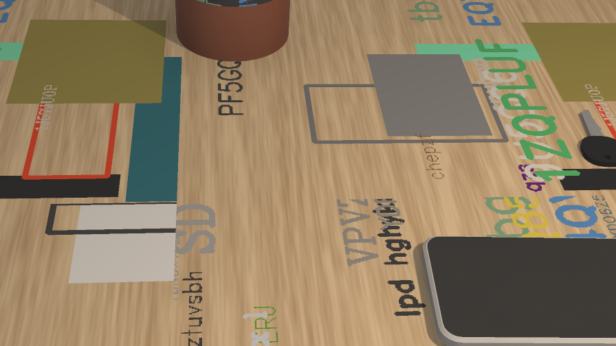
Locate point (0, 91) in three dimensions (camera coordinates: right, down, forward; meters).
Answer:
(-0.185, -0.049, 0.539)

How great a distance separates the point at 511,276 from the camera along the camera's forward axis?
0.432 m

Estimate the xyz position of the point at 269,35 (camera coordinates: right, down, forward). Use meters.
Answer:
(-0.025, -0.089, 0.578)

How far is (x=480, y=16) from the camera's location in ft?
2.114

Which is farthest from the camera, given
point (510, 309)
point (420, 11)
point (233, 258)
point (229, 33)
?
point (420, 11)

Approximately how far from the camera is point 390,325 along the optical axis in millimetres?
414

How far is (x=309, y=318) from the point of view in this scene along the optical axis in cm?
41.4

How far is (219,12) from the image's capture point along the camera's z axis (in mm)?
556

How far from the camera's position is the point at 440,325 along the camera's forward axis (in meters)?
0.406

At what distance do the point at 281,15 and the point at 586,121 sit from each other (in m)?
0.203

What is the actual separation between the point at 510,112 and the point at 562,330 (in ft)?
0.598

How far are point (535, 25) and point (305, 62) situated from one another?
0.579 ft

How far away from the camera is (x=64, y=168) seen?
48.7 cm

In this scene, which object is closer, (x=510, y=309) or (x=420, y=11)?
(x=510, y=309)

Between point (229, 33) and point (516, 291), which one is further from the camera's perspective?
point (229, 33)

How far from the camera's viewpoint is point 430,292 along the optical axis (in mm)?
425

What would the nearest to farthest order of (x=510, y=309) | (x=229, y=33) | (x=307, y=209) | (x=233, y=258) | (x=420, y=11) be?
(x=510, y=309) < (x=233, y=258) < (x=307, y=209) < (x=229, y=33) < (x=420, y=11)

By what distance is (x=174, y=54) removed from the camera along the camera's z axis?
22.89 inches

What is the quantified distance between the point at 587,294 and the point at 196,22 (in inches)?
11.53

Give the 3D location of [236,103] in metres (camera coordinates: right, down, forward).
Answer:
(-0.044, -0.042, 0.543)

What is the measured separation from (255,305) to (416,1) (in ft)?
1.054

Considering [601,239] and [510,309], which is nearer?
[510,309]

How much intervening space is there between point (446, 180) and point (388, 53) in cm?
13.3
